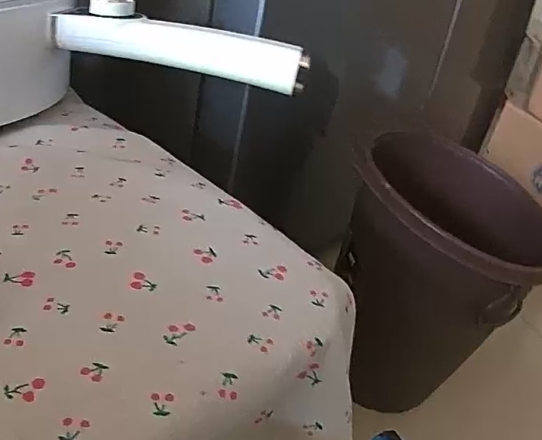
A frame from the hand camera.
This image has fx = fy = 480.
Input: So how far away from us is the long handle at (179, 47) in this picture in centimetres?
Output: Approximately 34.3 centimetres
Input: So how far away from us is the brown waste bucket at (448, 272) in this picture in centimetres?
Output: Approximately 42.2 centimetres
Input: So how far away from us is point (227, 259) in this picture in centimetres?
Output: Approximately 27.9 centimetres
